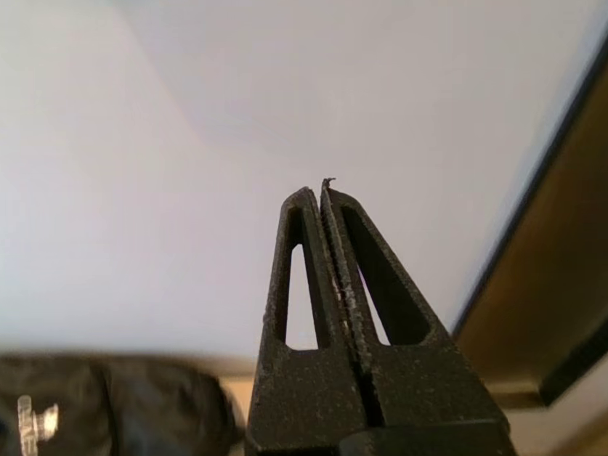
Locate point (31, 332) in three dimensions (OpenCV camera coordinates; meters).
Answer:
(-0.430, 0.165, 0.695)

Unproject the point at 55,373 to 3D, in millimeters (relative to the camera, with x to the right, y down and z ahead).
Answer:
(-387, 227, 691)

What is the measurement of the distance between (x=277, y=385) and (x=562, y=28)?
44.6cm

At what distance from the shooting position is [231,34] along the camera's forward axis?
15.20 inches

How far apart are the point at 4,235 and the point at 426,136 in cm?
50.0

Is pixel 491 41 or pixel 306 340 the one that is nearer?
pixel 491 41

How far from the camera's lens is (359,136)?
475mm

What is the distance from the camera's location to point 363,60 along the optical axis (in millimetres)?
415

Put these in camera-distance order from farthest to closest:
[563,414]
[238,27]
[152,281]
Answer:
[563,414] → [152,281] → [238,27]

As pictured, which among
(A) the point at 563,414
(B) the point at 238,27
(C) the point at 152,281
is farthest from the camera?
(A) the point at 563,414

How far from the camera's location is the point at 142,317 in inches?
27.04

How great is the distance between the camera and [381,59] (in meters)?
0.416

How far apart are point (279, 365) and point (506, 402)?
1132 millimetres

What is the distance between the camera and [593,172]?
530 mm

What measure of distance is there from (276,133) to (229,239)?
16.6 centimetres

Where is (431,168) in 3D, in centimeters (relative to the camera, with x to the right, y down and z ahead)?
(13.4, -6.3, 51.4)

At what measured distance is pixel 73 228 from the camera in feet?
1.755

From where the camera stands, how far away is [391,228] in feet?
1.893

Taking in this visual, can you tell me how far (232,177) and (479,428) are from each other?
447 mm

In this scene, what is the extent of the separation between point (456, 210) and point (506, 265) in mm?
147

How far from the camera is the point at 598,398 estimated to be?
43.45 inches

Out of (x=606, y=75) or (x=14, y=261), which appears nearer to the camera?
(x=606, y=75)
